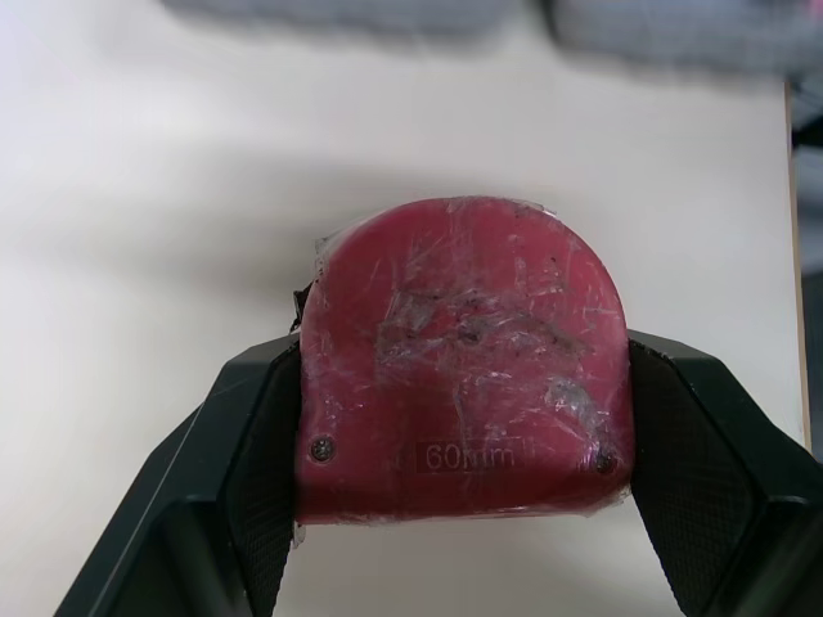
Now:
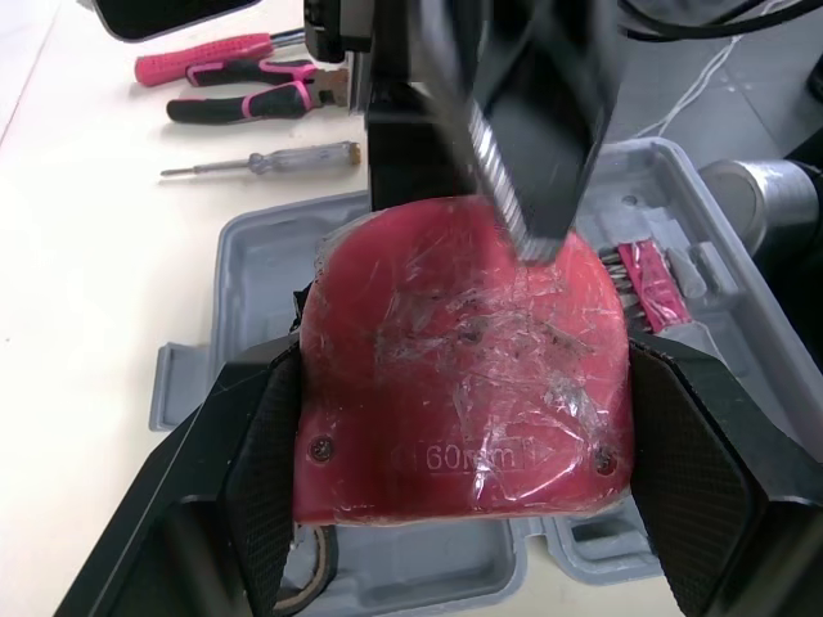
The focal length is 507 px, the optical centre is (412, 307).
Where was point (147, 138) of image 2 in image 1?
out of view
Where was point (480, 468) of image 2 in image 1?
moved
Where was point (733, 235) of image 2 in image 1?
out of view
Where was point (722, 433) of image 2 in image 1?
on the gripper
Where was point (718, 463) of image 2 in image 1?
on the gripper
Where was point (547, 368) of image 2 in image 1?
moved
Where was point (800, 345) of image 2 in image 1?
out of view
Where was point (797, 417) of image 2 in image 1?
out of view
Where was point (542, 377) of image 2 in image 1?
moved
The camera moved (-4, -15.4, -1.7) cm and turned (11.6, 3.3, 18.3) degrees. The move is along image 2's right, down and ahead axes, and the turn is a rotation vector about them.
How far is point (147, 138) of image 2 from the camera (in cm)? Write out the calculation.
Match in image 1: out of view, so can't triangulate
Depth by eye: about 34.7 cm
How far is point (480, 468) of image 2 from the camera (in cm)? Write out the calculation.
Match in image 1: it moved, so can't triangulate
Depth by eye: about 7.8 cm
